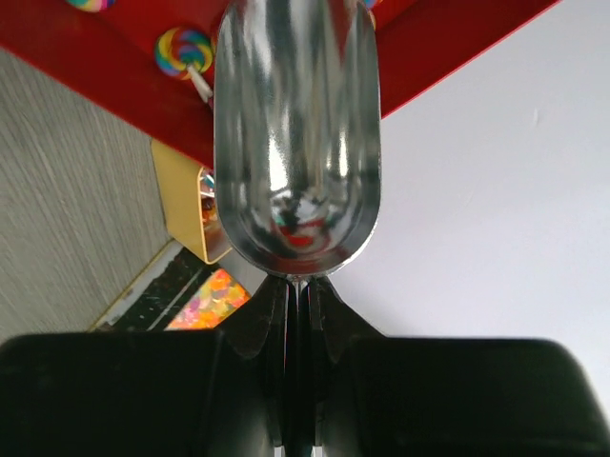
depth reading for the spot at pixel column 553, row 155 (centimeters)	43.1
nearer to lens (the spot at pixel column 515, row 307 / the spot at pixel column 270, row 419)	spot at pixel column 270, row 419
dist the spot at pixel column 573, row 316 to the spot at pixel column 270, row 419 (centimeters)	59.2
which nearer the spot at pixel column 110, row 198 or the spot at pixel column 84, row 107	spot at pixel column 84, row 107
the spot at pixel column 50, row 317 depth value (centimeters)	27.8
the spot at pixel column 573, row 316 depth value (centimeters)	51.8
